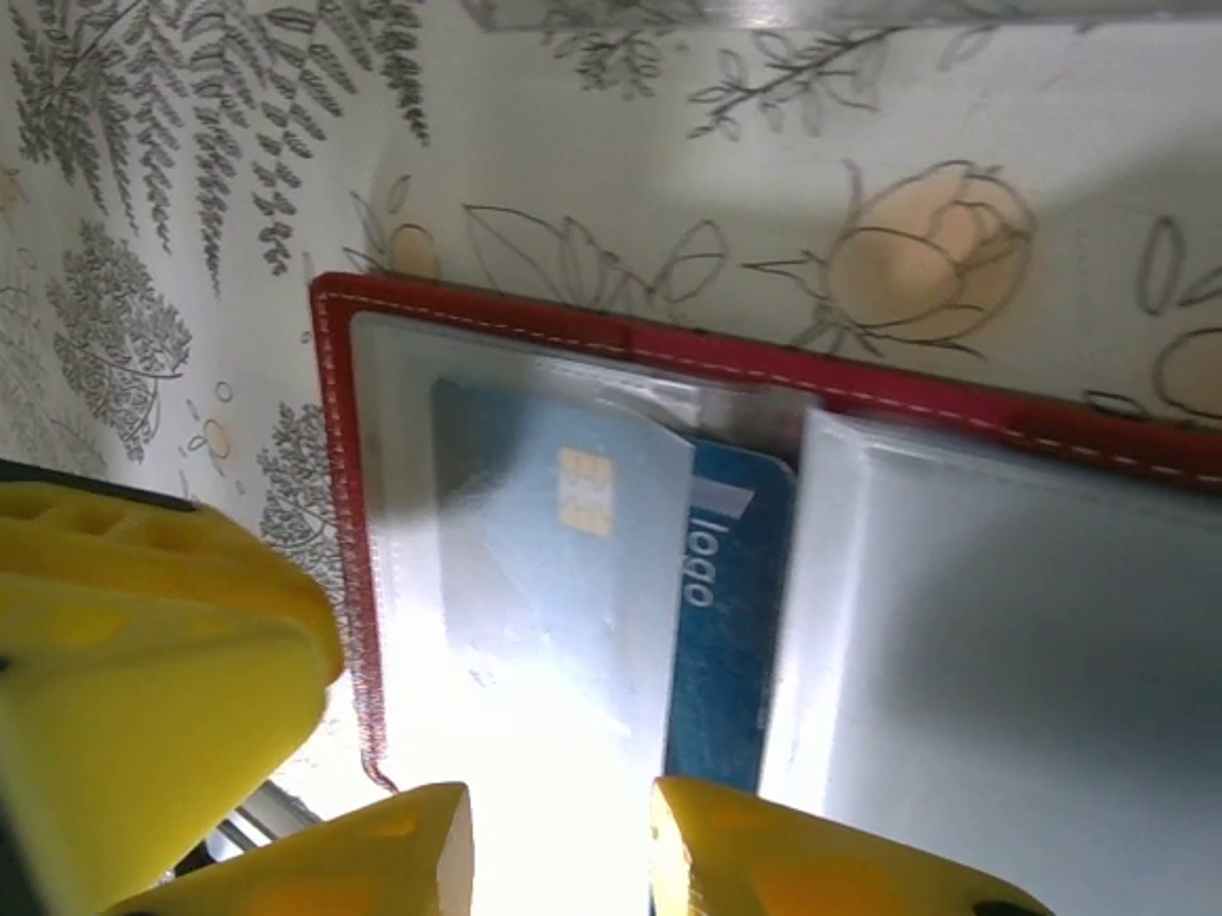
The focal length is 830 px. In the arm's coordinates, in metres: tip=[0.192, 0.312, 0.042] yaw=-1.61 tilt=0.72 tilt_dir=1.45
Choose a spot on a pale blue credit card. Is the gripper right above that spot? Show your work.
Pale blue credit card: pixel (547, 592)
Going straight down, the gripper lands at: (692, 708)
Error right in the image ~ -0.025 m
Error up in the image ~ 0.010 m
Image right, in the arm's axes = (cos(yaw), sin(yaw)) = (cos(-1.61), sin(-1.61)) = (-0.039, -0.999)
Image up, in the arm's axes = (-sin(yaw), cos(yaw)) = (0.999, -0.039)
Move = error right * image right + error up * image up = -0.025 * (-0.039, -0.999) + 0.010 * (0.999, -0.039) = (0.011, 0.025) m
Goal = tip + move = (0.192, 0.312) + (0.011, 0.025) = (0.203, 0.337) m
Length of the move = sqrt(0.011**2 + 0.025**2) = 0.027 m
Lined up (within 0.02 m)? 0.027 >= 0.02, so no
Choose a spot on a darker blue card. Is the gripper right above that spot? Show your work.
Darker blue card: pixel (729, 655)
Going straight down, the gripper lands at: (692, 708)
Error right in the image ~ 0.005 m
Error up in the image ~ 0.011 m
Image right, in the arm's axes = (cos(yaw), sin(yaw)) = (cos(-1.61), sin(-1.61)) = (-0.039, -0.999)
Image up, in the arm's axes = (-sin(yaw), cos(yaw)) = (0.999, -0.039)
Move = error right * image right + error up * image up = 0.005 * (-0.039, -0.999) + 0.011 * (0.999, -0.039) = (0.011, -0.005) m
Goal = tip + move = (0.192, 0.312) + (0.011, -0.005) = (0.203, 0.307) m
Length of the move = sqrt(0.011**2 + (-0.005)**2) = 0.012 m
Lined up (within 0.02 m)? 0.012 < 0.02, so yes
